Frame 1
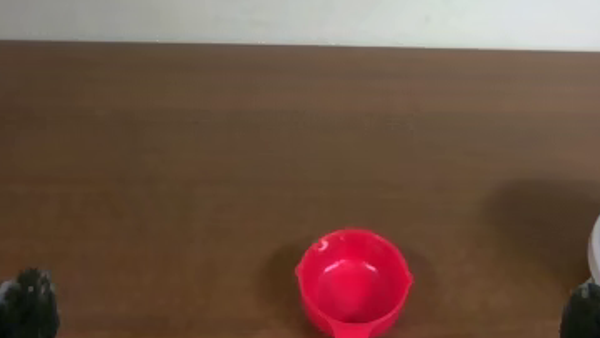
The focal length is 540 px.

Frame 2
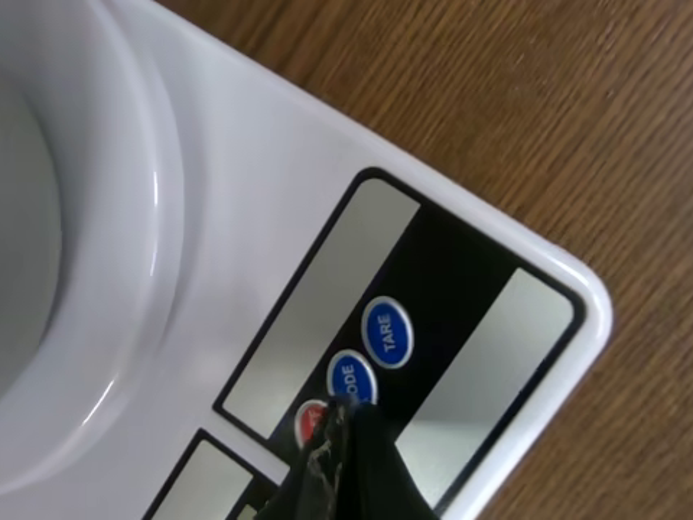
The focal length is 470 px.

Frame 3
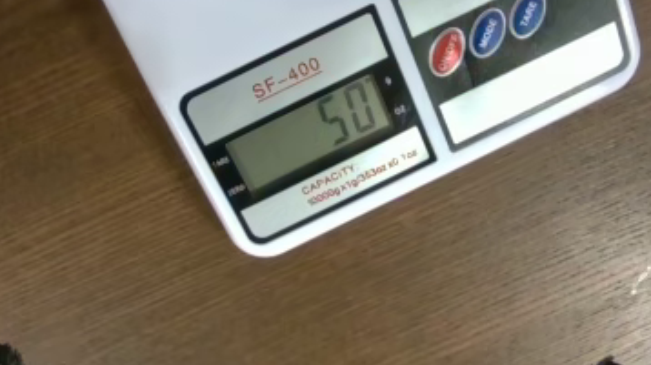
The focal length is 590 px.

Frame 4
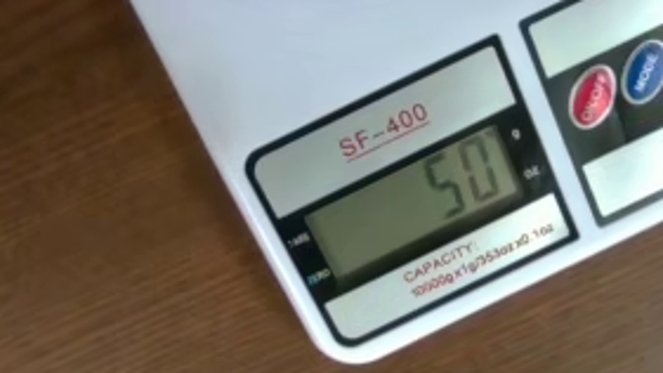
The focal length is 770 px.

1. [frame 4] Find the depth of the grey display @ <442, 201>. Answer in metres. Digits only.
0.189
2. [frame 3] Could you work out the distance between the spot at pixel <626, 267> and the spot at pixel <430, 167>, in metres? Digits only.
0.095
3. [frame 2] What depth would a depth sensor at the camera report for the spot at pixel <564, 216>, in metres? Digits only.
0.108
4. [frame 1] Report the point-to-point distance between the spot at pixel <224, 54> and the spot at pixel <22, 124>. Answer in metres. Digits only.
0.215
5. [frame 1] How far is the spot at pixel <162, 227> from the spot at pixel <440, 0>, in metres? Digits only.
0.395
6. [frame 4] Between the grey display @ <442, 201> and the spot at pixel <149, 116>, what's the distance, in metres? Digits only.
0.080
